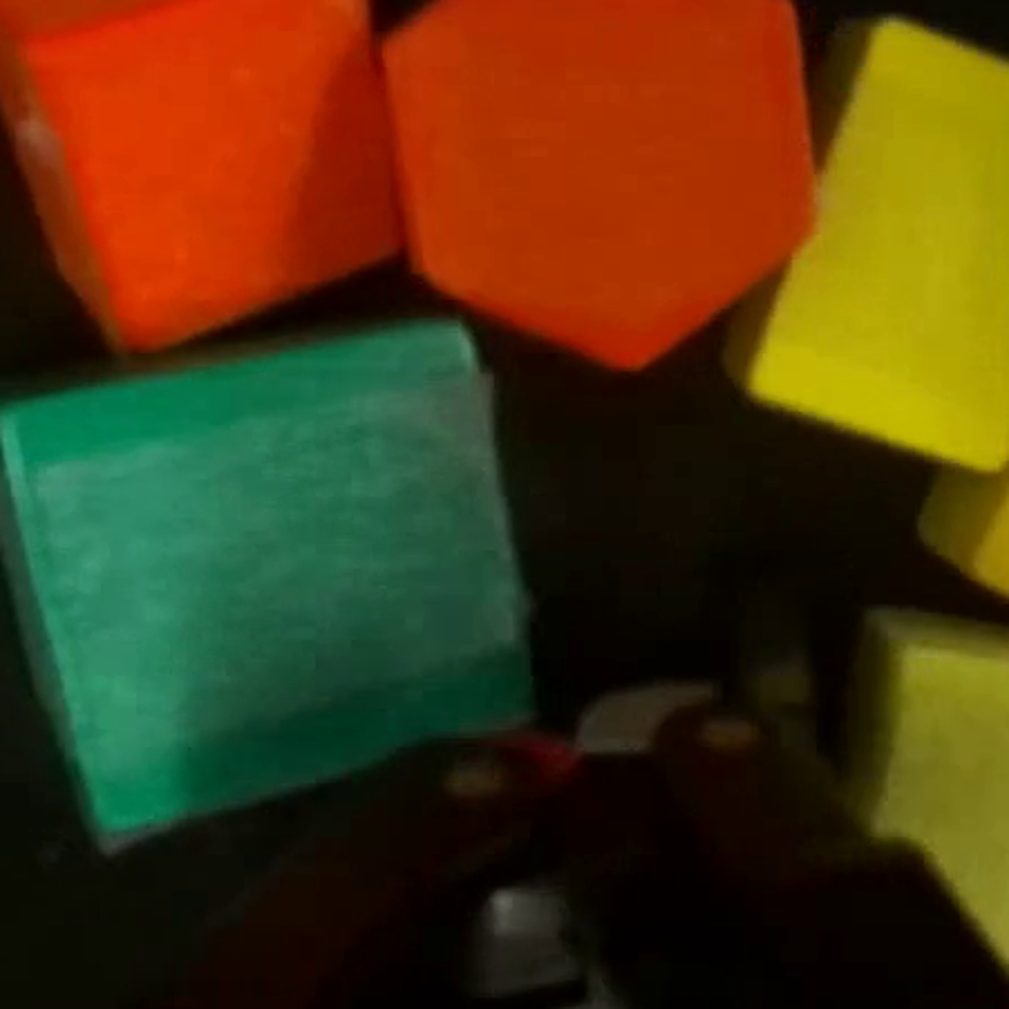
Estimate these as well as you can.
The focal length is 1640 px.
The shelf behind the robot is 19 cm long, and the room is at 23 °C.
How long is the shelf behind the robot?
19 cm
Hey, how wide's the green block at (274, 582) in millimetres? A rough figure will do.
approximately 41 mm
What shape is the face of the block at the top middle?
It looks like a hexagon.
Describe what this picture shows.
Several brightly coloured blocks in orange-red, green and yellow lie on a dark surface, with dark gripper parts at the bottom.
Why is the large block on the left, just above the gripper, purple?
It's green, not purple.
